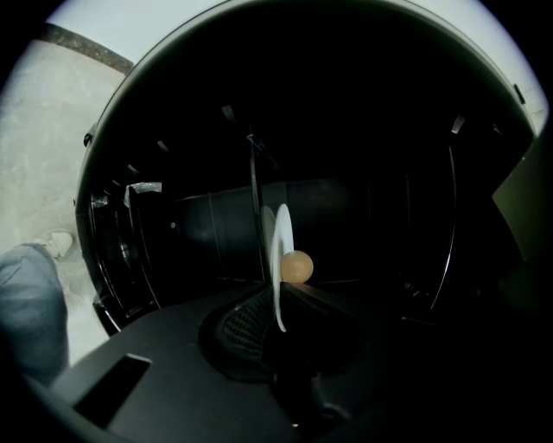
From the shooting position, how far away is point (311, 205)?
29.5 centimetres

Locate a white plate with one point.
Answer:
[281,252]
